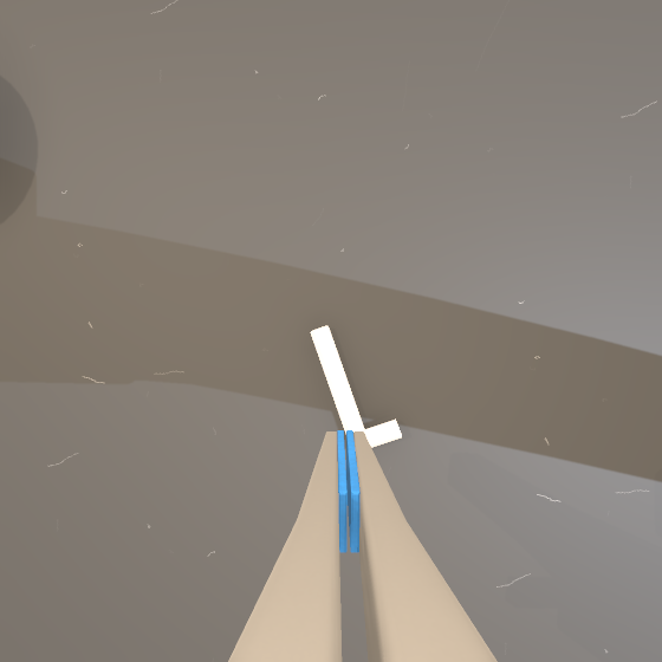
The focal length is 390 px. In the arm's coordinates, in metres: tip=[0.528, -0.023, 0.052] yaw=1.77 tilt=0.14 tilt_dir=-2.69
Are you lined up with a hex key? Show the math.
Hex key: at (345, 393)
Going straight down, the gripper lands at: (346, 408)
Gap right in the image ~ 0.000 m
Gap up in the image ~ 0.007 m
Image right, in the arm's axes = (cos(yaw), sin(yaw)) = (cos(1.77), sin(1.77)) = (-0.198, 0.980)
Image up, in the arm's axes = (-sin(yaw), cos(yaw)) = (-0.980, -0.198)
Move = gap right * image right + gap up * image up = 0.000 * (-0.198, 0.980) + 0.007 * (-0.980, -0.198) = (-0.007, -0.001) m
Goal = tip + move = (0.528, -0.023) + (-0.007, -0.001) = (0.521, -0.024) m
Distance to move = sqrt((-0.007)**2 + (-0.001)**2) = 0.007 m
Lined up (within 0.02 m)? 0.007 < 0.02, so yes
